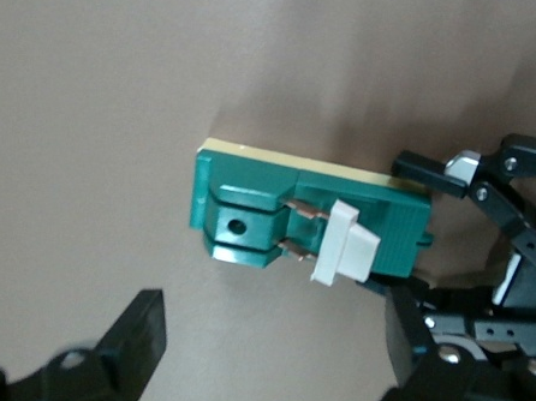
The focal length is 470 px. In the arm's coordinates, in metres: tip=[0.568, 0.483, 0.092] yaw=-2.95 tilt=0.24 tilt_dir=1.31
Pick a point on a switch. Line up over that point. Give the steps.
Switch: at (305, 215)
Where the gripper would land: (299, 224)
Offset right in the image ≈ 0.004 m
Offset up in the image ≈ 0.010 m
Image right, in the arm's axes = (cos(yaw), sin(yaw)) = (cos(-2.95), sin(-2.95)) = (-0.982, -0.190)
Image up, in the arm's axes = (-sin(yaw), cos(yaw)) = (0.190, -0.982)
Move = offset right × image right + offset up × image up = 0.004 × (-0.982, -0.190) + 0.010 × (0.190, -0.982) = (-0.002, -0.011) m
New position = tip + move = (0.568, 0.483) + (-0.002, -0.011) = (0.566, 0.472) m
Distance to move = √((-0.002)² + (-0.011)²) = 0.011 m
Already lined up (within 0.02 m)? 0.011 < 0.02, so yes
